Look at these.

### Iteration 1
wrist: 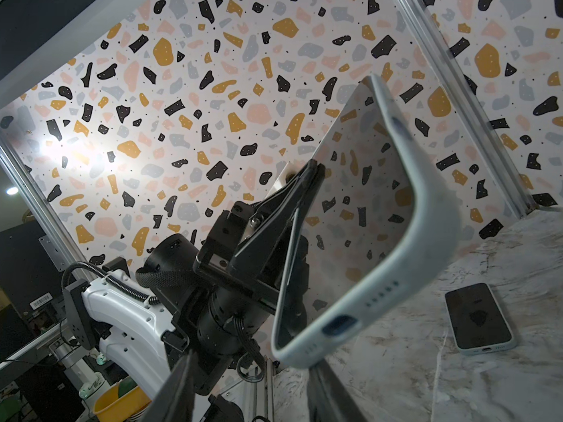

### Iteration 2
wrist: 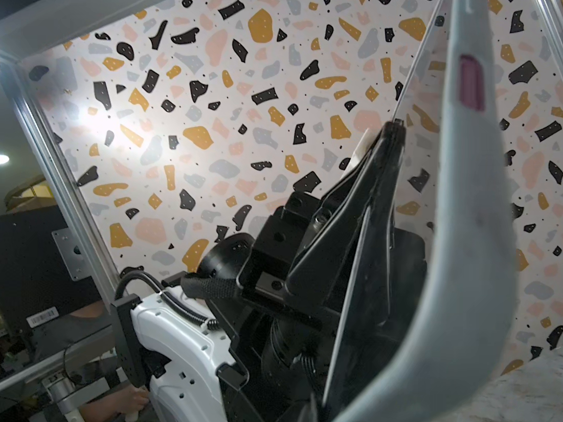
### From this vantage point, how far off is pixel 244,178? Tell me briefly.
75.6 cm, roughly.

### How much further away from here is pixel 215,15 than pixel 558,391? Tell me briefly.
30.4 cm, approximately.

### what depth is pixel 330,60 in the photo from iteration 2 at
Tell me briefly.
Approximately 73.9 cm.

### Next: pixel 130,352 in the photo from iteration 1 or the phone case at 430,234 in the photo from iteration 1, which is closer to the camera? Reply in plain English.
Closer: the phone case at 430,234 in the photo from iteration 1

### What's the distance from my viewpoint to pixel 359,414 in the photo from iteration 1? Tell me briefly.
Roughly 6.9 cm from the viewpoint.

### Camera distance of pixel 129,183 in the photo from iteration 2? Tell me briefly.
78.2 cm, roughly.

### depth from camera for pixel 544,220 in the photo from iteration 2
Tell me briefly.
Close to 64.4 cm.

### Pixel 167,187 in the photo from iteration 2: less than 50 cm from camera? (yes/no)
No.

